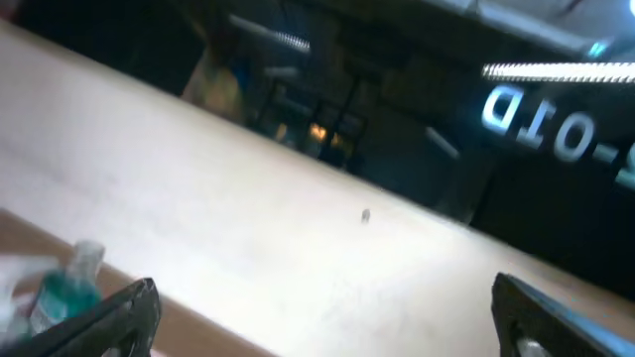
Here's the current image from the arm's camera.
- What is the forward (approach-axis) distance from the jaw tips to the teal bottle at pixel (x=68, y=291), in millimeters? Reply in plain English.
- Depth-wise, along the approach, the teal bottle at pixel (x=68, y=291) lies in front of the fingers by 181 millimeters.
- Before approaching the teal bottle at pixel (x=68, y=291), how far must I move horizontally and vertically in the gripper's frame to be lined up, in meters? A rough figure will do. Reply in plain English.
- To line the gripper up with the teal bottle at pixel (x=68, y=291) in its own frame, it should move 0.26 meters left and 0.18 meters down.
